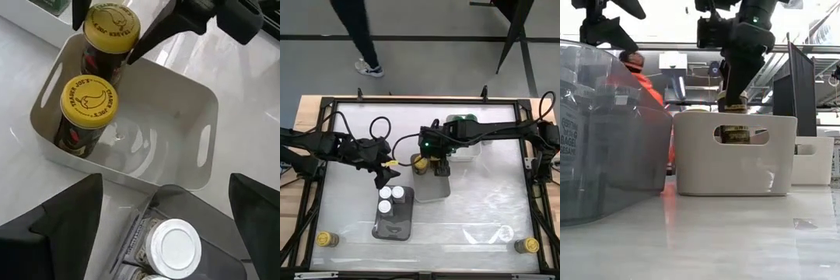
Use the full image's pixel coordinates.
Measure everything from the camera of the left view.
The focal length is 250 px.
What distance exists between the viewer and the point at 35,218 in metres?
0.066

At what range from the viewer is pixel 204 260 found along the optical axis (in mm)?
314

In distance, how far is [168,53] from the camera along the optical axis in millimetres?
429

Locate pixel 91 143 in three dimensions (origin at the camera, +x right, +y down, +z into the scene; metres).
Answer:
(-0.051, 0.004, 0.266)

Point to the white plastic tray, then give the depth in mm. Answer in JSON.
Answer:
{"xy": [183, 117], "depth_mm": 366}

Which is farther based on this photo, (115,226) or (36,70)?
(36,70)

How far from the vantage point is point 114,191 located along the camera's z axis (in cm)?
31.1

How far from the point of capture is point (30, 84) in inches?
12.91

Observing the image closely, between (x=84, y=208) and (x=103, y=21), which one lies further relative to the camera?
(x=103, y=21)

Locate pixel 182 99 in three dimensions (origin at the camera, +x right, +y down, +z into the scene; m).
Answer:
(0.058, -0.056, 0.344)

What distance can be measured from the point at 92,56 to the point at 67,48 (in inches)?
2.07

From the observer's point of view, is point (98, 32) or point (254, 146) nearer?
point (98, 32)

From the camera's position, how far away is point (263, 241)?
80 millimetres

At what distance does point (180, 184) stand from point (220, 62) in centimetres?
26.6

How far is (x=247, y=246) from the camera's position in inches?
3.55

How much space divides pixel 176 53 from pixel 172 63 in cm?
2.4

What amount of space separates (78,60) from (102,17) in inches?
3.32

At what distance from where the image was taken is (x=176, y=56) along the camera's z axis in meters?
0.433
